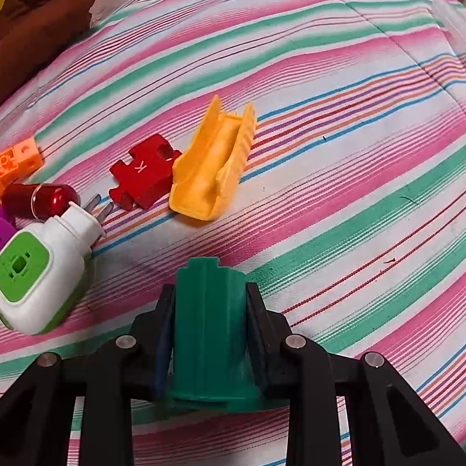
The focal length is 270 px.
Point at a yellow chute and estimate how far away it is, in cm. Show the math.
Location: (211, 165)
Endpoints: (187, 149), (244, 170)
Size in the image = √((244 - 187)² + (170 - 149)²) = 61 px
Physical size ≈ 3.2 cm
Distance = focal length × physical size / size in the image = 270 × 3.2 / 61 = 14.2 cm
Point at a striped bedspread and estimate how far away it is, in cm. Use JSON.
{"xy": [361, 161], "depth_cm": 13.0}
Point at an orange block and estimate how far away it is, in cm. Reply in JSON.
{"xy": [8, 167], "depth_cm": 15.9}
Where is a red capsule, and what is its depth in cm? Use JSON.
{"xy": [41, 200], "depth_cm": 14.4}
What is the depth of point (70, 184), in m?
0.169
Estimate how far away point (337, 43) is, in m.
0.157
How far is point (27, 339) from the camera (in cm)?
14.0
